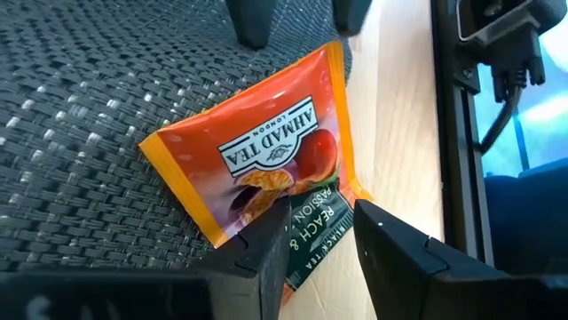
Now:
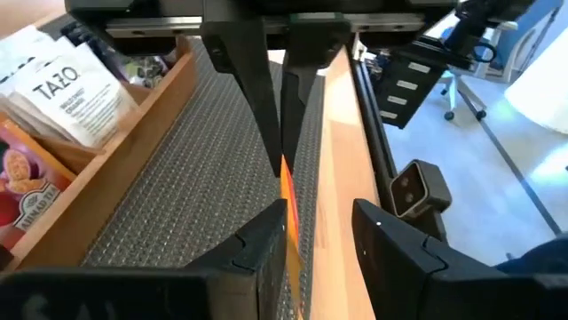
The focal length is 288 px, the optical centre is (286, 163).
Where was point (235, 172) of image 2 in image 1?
out of view
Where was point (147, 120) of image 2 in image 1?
out of view
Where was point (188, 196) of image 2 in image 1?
out of view
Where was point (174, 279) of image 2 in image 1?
on the gripper
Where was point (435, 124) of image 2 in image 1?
hidden
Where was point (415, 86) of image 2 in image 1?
out of view
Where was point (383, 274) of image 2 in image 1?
on the gripper
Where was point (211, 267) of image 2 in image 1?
on the gripper
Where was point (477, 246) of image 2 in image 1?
hidden
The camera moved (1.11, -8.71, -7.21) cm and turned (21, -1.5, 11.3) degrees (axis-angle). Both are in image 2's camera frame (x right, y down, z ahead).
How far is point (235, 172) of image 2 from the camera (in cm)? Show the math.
In image 1: out of view, so can't triangulate
Estimated depth ~ 27.4 cm
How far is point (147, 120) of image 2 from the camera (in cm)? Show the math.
In image 1: out of view, so can't triangulate
Estimated depth ~ 23.1 cm
